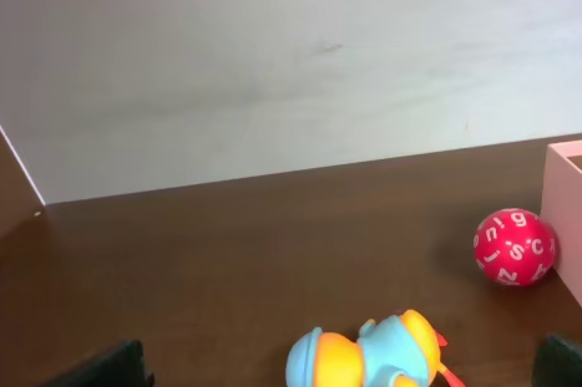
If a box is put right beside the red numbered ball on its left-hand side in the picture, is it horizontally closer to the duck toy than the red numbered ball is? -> Yes
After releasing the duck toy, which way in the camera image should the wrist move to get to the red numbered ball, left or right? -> Right
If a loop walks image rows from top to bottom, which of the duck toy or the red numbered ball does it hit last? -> The duck toy
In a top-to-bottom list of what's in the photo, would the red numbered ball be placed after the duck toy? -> No
